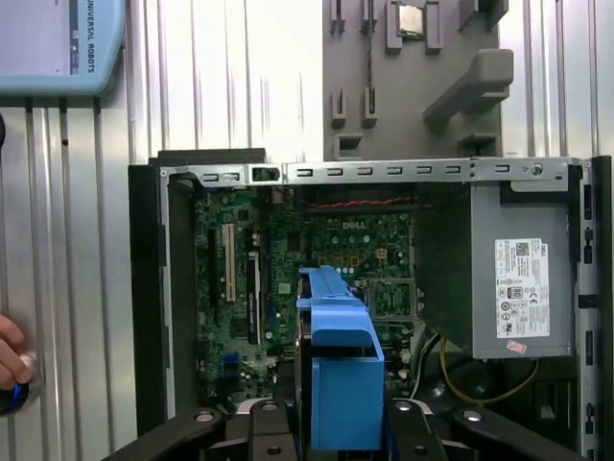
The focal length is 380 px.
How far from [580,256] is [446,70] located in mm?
267

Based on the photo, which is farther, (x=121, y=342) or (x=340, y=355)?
(x=121, y=342)

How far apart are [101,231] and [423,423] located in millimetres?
447

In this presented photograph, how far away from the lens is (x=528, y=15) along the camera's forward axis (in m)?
0.456

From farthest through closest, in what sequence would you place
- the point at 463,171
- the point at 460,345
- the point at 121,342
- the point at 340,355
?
the point at 121,342
the point at 460,345
the point at 463,171
the point at 340,355

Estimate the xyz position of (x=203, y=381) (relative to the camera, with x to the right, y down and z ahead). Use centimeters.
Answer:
(-11.5, 16.7, 43.2)

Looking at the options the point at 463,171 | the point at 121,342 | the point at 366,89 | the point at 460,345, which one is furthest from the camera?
the point at 121,342

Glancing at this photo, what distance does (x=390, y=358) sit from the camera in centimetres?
43.0

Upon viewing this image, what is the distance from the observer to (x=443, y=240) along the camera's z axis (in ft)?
1.161

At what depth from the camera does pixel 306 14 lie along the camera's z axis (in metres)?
0.452

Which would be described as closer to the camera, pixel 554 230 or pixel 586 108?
pixel 554 230

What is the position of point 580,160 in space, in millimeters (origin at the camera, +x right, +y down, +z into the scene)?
(211, -57, 288)

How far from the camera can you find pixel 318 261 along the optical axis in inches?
16.99

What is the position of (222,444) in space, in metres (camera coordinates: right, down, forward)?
(-0.022, 0.057, 0.102)

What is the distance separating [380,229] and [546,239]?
174 mm

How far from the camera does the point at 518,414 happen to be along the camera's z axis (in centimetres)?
39.6

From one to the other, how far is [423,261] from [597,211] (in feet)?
0.533

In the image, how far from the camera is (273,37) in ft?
1.482

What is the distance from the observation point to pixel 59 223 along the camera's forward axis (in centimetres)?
45.0

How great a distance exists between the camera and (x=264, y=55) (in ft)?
1.483

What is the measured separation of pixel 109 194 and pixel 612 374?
0.517 meters

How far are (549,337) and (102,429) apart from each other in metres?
0.489

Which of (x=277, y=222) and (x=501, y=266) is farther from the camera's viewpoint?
(x=277, y=222)
